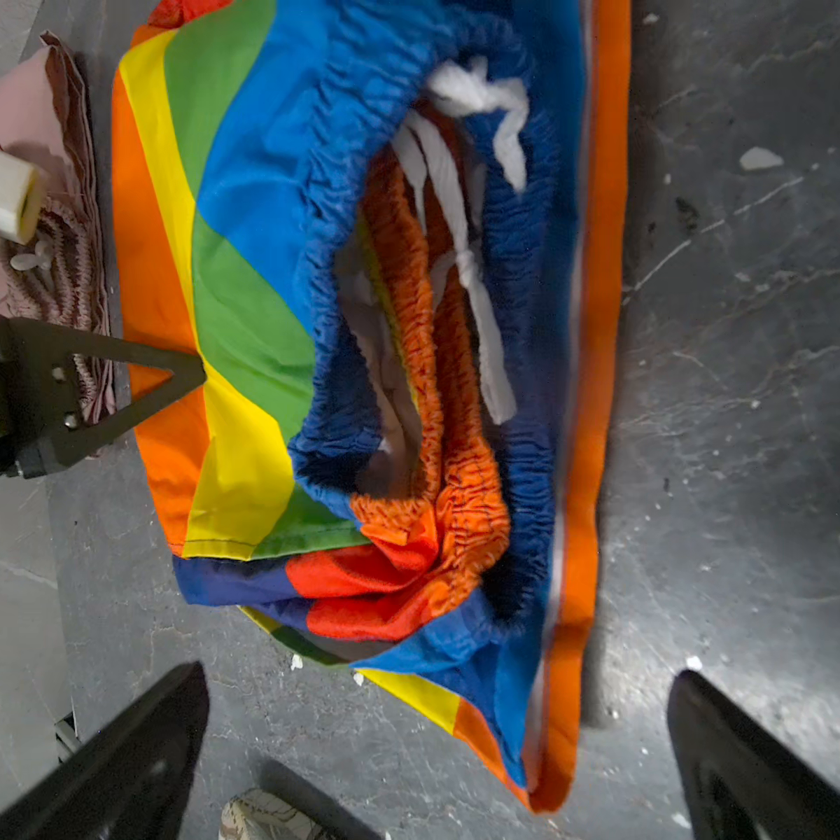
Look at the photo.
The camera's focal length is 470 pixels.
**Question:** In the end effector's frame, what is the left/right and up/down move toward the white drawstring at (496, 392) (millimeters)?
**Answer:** right: 17 / up: 37

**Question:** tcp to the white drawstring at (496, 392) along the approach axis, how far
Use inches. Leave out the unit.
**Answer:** 2.1

